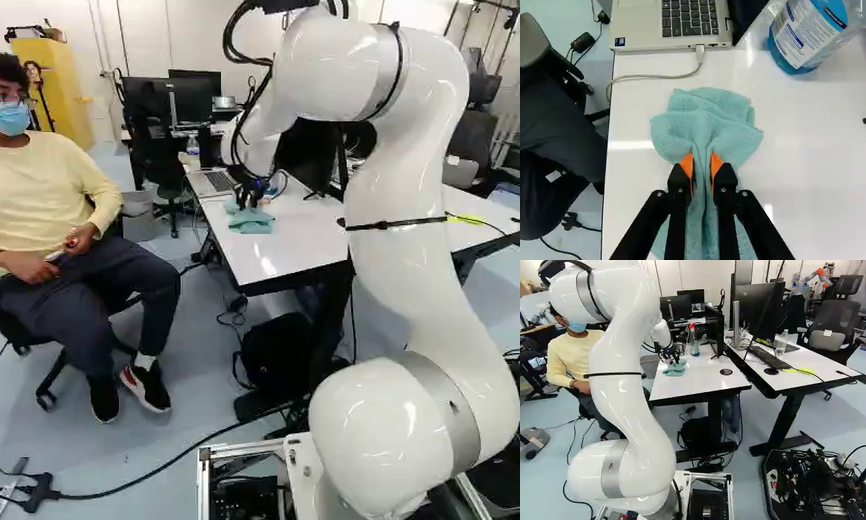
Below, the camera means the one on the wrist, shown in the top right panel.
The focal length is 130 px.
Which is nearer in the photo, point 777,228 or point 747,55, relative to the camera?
point 777,228

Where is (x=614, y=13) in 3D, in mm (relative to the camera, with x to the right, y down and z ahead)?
(-146, -219, 265)

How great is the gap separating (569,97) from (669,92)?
0.471 m

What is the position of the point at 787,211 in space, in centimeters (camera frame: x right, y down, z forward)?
(14.4, 12.3, 19.0)

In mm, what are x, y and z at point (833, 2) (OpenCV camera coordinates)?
(157, -143, 138)

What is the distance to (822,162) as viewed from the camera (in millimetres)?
205

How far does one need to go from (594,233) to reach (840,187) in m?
1.265

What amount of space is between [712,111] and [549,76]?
24.60 inches

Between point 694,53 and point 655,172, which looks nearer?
point 655,172

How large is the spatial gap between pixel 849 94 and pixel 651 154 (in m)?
0.374

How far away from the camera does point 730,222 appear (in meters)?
0.094

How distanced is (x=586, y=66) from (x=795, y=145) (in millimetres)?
1514

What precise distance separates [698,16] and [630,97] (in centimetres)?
19.7

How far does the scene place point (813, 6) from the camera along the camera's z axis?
0.157m

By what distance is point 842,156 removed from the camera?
0.675 ft

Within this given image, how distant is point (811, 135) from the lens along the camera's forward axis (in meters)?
0.216

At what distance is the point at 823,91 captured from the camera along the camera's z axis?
9.23 inches

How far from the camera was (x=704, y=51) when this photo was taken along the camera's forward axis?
0.258 m

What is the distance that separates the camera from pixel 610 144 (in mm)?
223

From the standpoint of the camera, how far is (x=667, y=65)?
0.827ft
